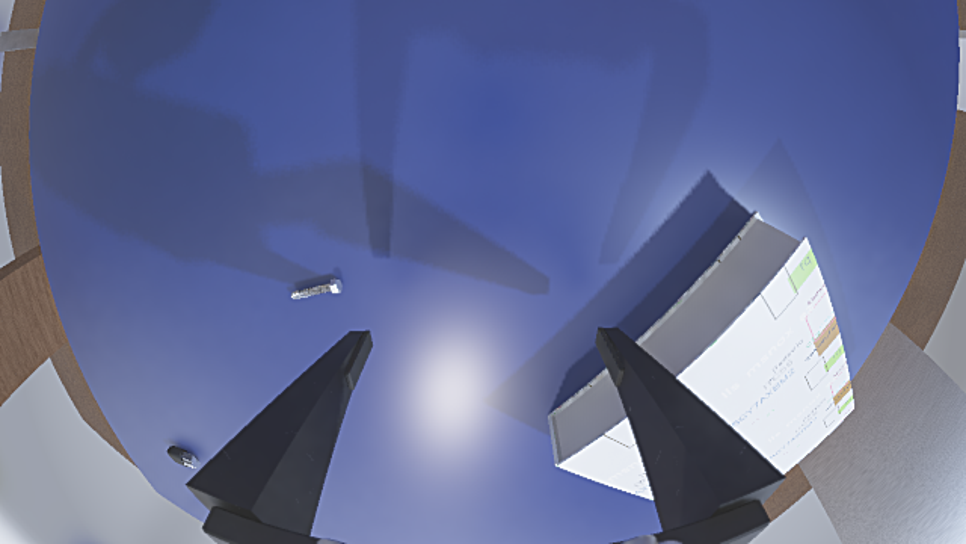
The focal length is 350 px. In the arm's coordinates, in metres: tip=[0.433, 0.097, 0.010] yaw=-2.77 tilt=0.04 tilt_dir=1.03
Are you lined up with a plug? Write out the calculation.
Plug: at (183, 457)
Going straight down, the gripper lands at: (485, 306)
Gap right in the picture ≈ -0.256 m
Gap up in the picture ≈ -0.155 m
Picture right, in the arm's axes = (cos(yaw), sin(yaw)) = (cos(-2.77), sin(-2.77)) = (-0.932, -0.363)
Picture up, in the arm's axes = (-sin(yaw), cos(yaw)) = (0.363, -0.932)
Move = gap right × picture right + gap up × picture up = -0.256 × (-0.932, -0.363) + (-0.155) × (0.363, -0.932) = (0.182, 0.237) m
Goal = tip + move = (0.433, 0.097) + (0.182, 0.237) = (0.615, 0.334) m
Length of the move = √(0.182² + 0.237²) = 0.299 m
Lined up (within 0.02 m)? 0.299 ≥ 0.02, so no
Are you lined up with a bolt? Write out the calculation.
Bolt: at (319, 289)
Going straight down, the gripper lands at: (485, 306)
Gap right in the picture ≈ -0.058 m
Gap up in the picture ≈ 0.009 m
Picture right, in the arm's axes = (cos(yaw), sin(yaw)) = (cos(-2.77), sin(-2.77)) = (-0.932, -0.363)
Picture up, in the arm's axes = (-sin(yaw), cos(yaw)) = (0.363, -0.932)
Move = gap right × picture right + gap up × picture up = -0.058 × (-0.932, -0.363) + 0.009 × (0.363, -0.932) = (0.057, 0.013) m
Goal = tip + move = (0.433, 0.097) + (0.057, 0.013) = (0.490, 0.110) m
Length of the move = √(0.057² + 0.013²) = 0.058 m
Lined up (within 0.02 m)? 0.058 ≥ 0.02, so no
